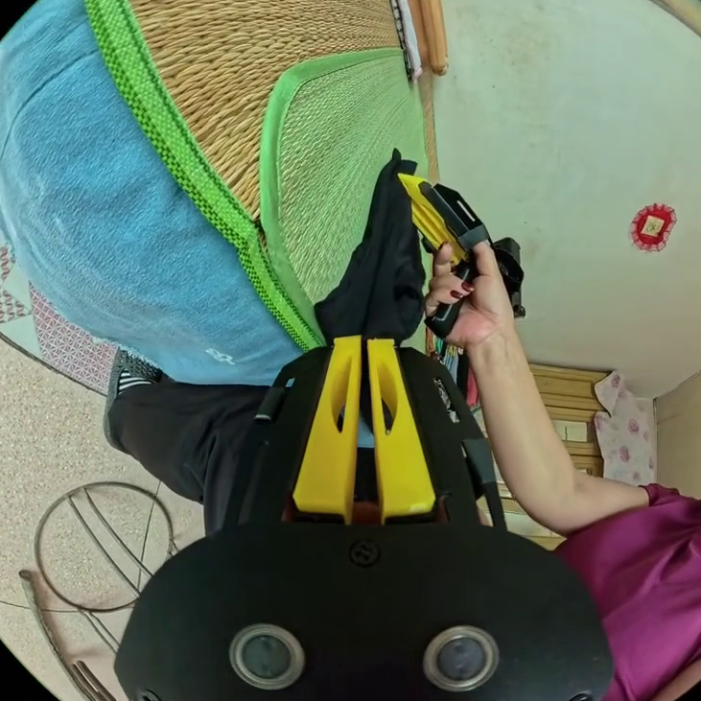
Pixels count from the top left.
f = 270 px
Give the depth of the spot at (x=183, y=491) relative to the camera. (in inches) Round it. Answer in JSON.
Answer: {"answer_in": 11}
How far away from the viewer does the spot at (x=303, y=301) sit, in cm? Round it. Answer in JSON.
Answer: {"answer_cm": 18}
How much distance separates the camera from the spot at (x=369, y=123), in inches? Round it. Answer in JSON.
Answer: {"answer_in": 10}
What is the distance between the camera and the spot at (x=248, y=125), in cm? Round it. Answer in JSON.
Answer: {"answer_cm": 10}
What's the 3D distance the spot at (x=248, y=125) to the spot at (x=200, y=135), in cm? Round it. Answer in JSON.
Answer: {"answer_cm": 4}
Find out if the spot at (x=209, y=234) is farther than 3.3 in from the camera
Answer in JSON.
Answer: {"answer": true}
